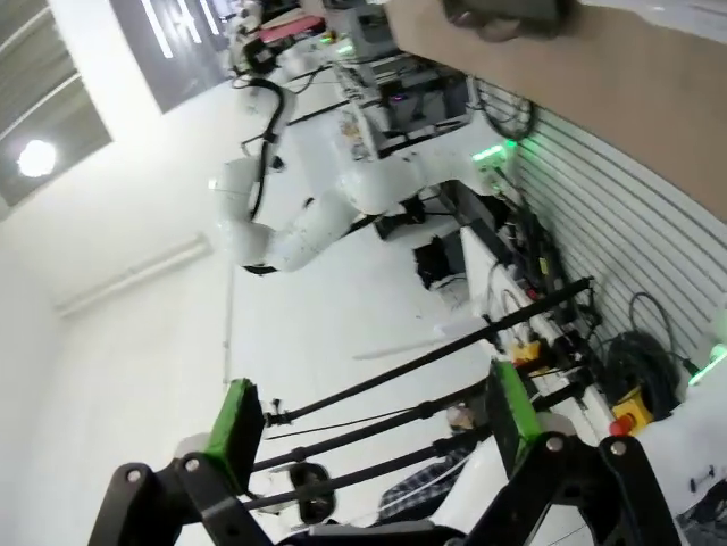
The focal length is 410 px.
how far is the point at (615, 380) from the point at (273, 118) in real life
No need to be exact.
1.0 meters
Distance, the point at (368, 19) to the point at (138, 435)? No need to be exact.
4.2 meters
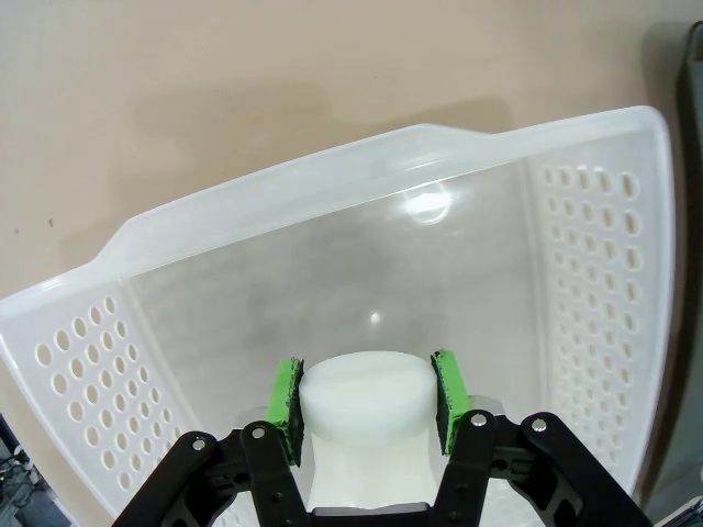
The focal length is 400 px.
how far is the point at (391, 159) from the point at (600, 475) in real life
No need to be exact.
0.1 meters
Distance, the point at (497, 393) to the point at (88, 387)? No need to be exact.
0.2 meters
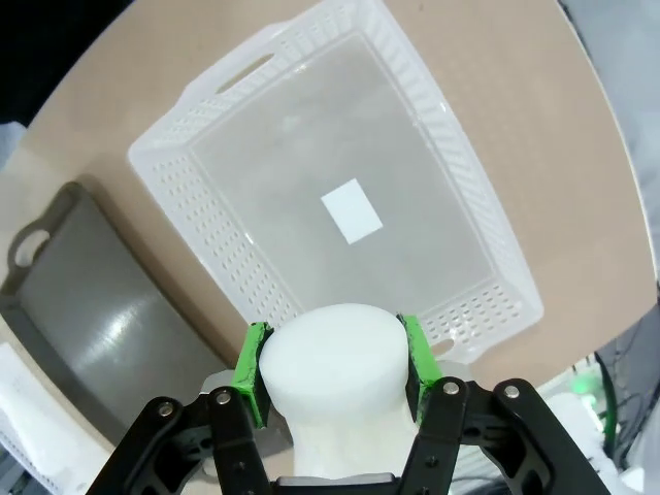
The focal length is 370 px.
how far is the point at (133, 325) from the point at (59, 369) in real life
No need to be exact.
0.2 meters
Distance, the point at (545, 282) to the point at (288, 259)? No need to be exact.
0.3 meters
